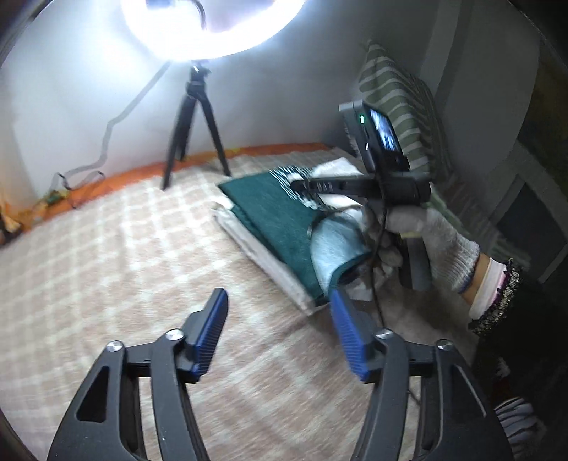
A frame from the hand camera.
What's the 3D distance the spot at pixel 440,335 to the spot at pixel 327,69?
Around 23.9 inches.
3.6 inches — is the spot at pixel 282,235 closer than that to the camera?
Nope.
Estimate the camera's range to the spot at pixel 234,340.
Around 7.0 inches.
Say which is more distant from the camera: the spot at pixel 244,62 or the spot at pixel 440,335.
The spot at pixel 244,62.
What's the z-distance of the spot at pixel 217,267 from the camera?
Around 9.1 inches.
